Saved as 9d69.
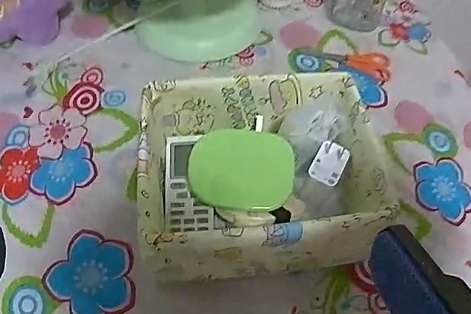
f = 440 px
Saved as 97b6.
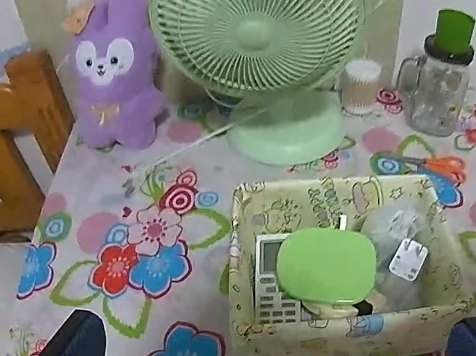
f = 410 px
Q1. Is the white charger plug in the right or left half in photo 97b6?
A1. Right

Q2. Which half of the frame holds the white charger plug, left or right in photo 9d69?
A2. Right

